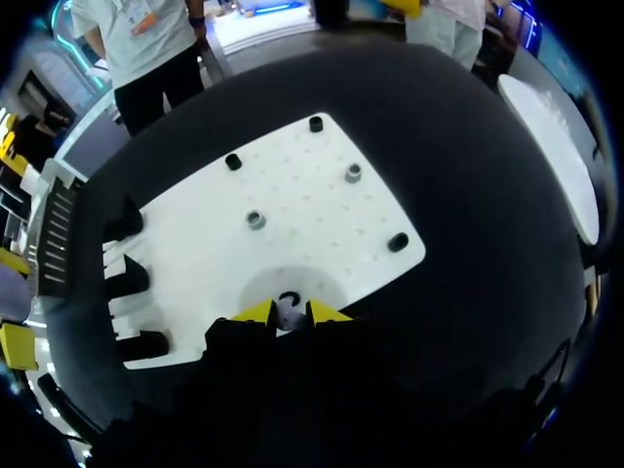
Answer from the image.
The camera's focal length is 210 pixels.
(1) Estimate how far from the lens the board at column 293, row 195 is. Report lengths in millimetres. No need to be exact.
Solution: 151 mm
(2) Looking at this photo, what's the depth of the point at column 337, row 74? Report lengths in millimetres. No need to be exact.
Solution: 211 mm
(3) What distance is the point at column 175, row 337 from the camera at? Report lengths in millimetres. No need to be exact.
Solution: 127 mm
(4) What is the depth value of the point at column 276, row 291? Report lengths in millimetres. No need to be exact.
Solution: 131 mm
(5) How much distance lies between the point at column 337, row 74 and the point at column 462, row 309, point to point? Report lengths in millimetres. No need to be exact.
Solution: 289 mm
(6) Distance of the point at column 202, row 232 relative to the board at column 293, row 195? Report lengths in millimetres. No need to be exact.
Solution: 79 mm
